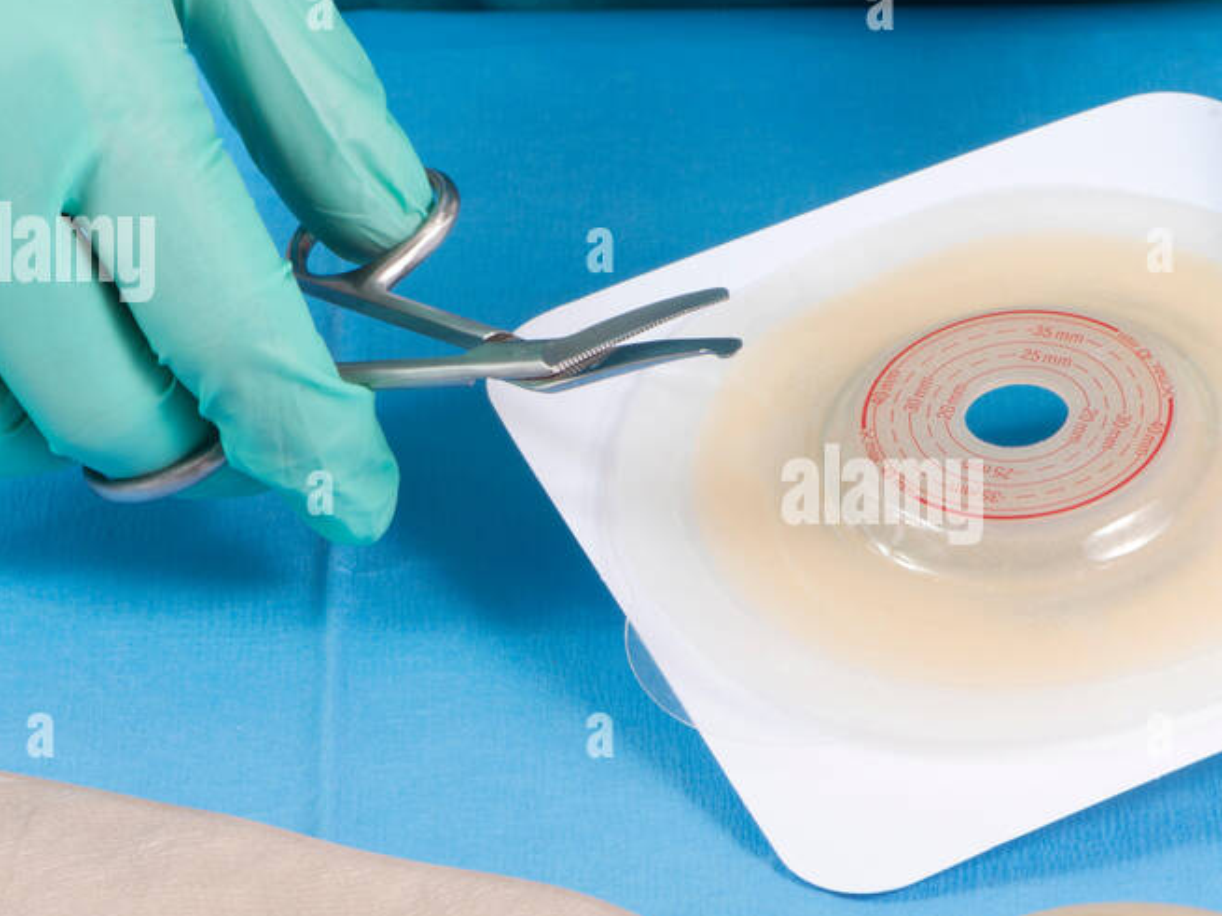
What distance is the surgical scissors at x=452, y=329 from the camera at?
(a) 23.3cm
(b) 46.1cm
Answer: (b) 46.1cm
